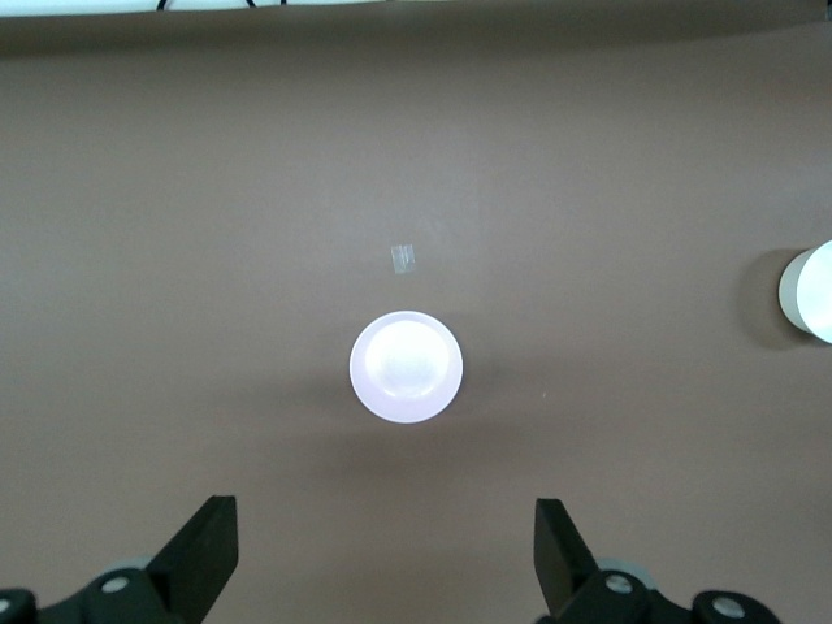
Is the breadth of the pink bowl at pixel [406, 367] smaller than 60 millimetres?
no
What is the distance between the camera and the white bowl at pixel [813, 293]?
Roughly 541 millimetres from the viewpoint.
